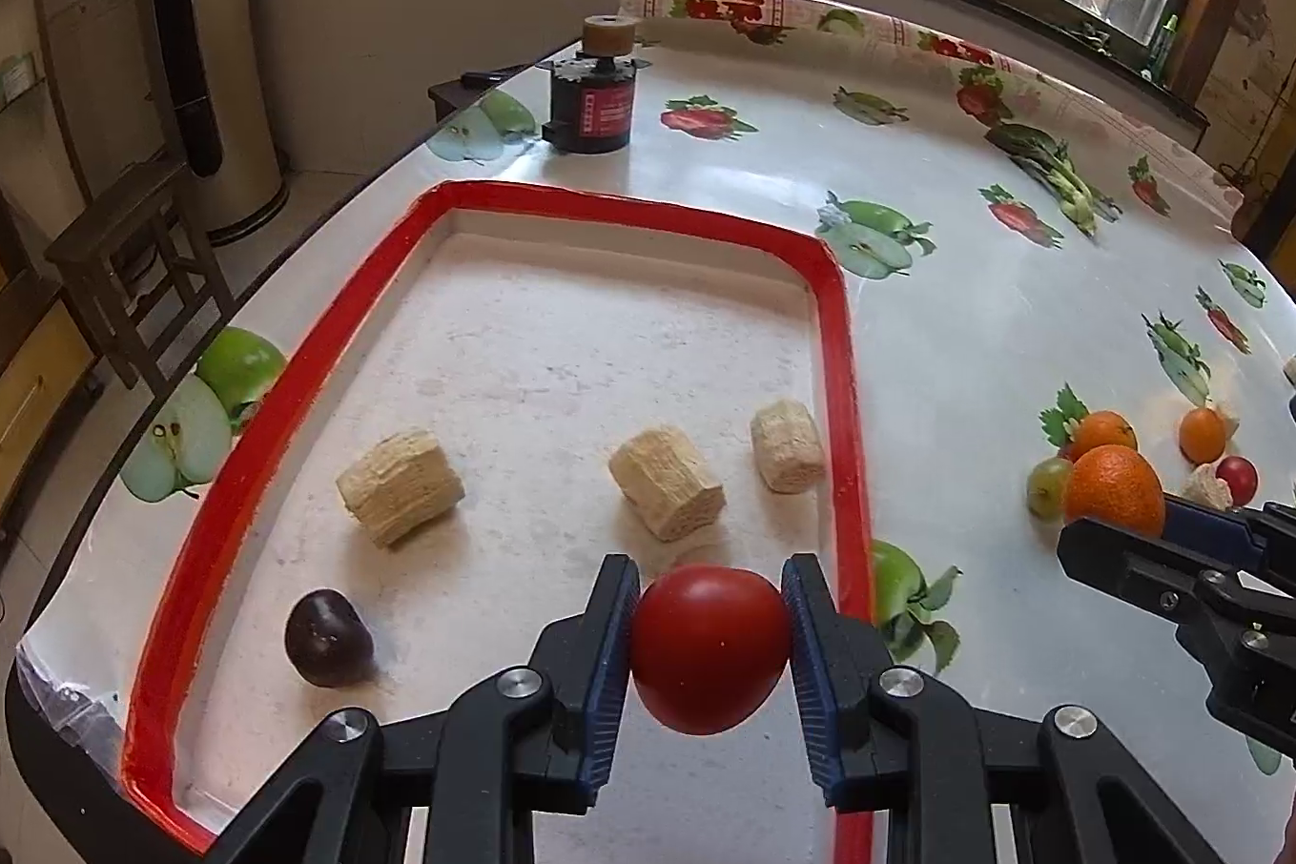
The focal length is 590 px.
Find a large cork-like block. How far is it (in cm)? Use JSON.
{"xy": [660, 471], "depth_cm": 18.3}
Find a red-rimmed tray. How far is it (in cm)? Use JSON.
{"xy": [236, 498], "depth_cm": 14.7}
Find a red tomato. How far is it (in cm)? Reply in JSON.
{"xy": [708, 627], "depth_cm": 9.7}
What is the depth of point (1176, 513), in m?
0.143
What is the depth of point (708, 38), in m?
0.522
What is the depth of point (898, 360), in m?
0.277
